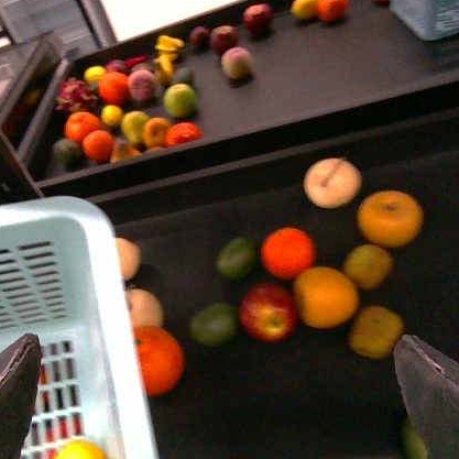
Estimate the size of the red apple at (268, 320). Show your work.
True size ~ 8.3 cm
Opposite edges: (268, 283), (268, 341)
Apparent size = 341 - 283 = 58 px
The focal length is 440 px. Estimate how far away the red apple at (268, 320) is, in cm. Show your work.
Depth = focal length * true size / apparent size = 440 * 8.3 / 58 = 63.0 cm
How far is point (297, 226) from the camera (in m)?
0.790
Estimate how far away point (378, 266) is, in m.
0.641
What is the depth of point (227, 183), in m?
0.870
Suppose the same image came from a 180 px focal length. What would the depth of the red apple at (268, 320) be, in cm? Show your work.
Depth = focal length * true size / apparent size = 180 * 8.3 / 58 = 25.8 cm
